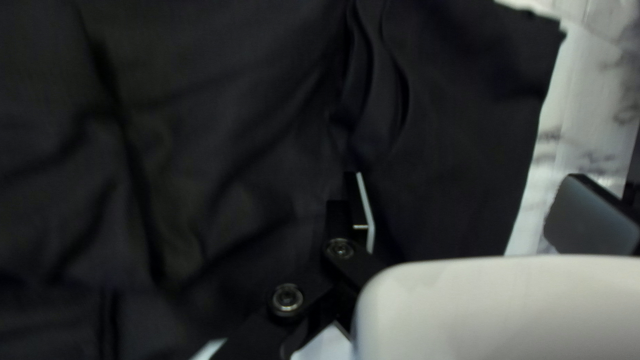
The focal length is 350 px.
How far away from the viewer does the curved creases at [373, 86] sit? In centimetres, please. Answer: 18.3 cm
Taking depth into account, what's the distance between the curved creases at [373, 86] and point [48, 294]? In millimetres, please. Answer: 162 mm
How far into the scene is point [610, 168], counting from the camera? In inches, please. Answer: 14.7 in
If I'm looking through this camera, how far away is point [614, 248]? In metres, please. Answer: 0.115 m
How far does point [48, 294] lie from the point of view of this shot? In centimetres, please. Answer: 11.9 cm
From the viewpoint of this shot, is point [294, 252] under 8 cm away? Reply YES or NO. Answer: NO
